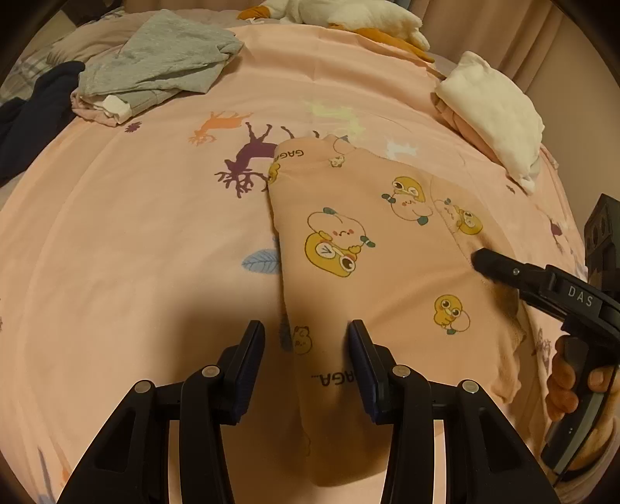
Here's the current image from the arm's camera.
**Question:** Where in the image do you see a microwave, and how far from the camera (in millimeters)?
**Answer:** No microwave visible.

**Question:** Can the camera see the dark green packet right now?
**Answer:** No.

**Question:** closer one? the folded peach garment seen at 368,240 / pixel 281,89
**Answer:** folded peach garment seen at 368,240

